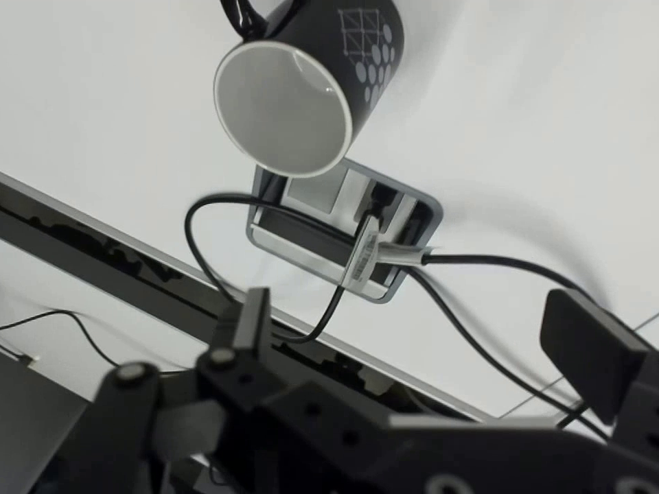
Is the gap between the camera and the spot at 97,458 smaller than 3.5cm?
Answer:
No
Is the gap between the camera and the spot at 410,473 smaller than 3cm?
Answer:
No
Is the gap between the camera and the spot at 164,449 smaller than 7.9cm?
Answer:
No
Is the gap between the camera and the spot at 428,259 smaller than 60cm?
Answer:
Yes
